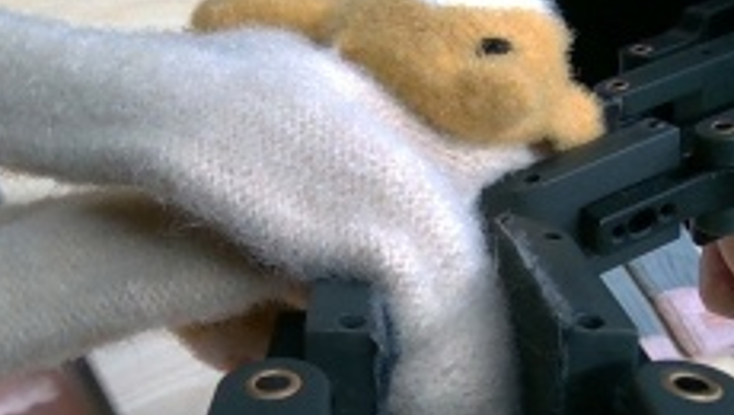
Q: Work out how far pixel [27, 333] is from the camera's viewpoint.
A: 100 mm
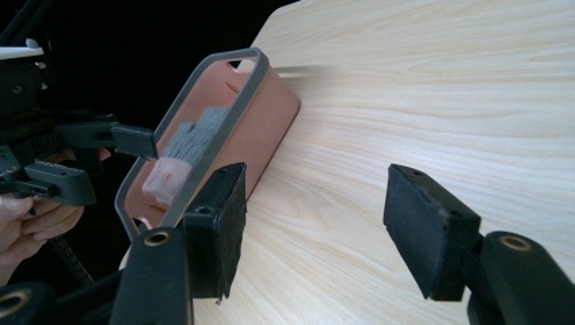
Q: Work out how far pixel [503, 145] is from the camera's viewpoint.
A: 210 mm
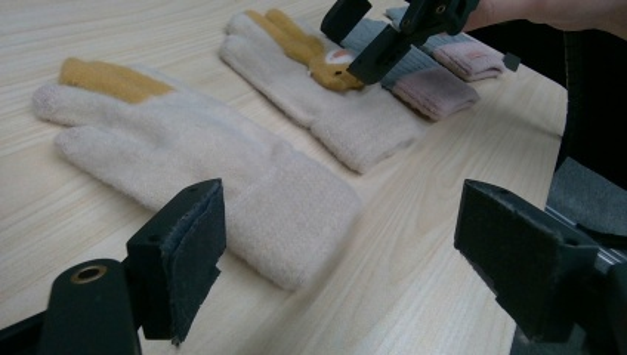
Q: Work out how far pixel [302, 157] is from the camera's viewpoint.
A: 194 mm
